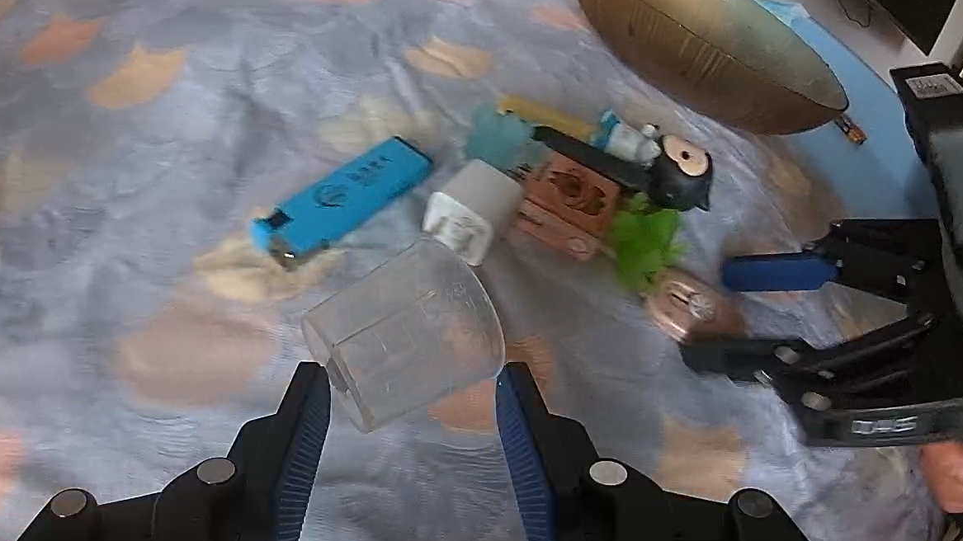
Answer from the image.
| object width the bright blue rectangular plastic lighter (inches) | 1 |
| Euclidean distance the bright blue rectangular plastic lighter located at <356, 191> to the patterned cloth located at <26, 295> (inches) | 5 |
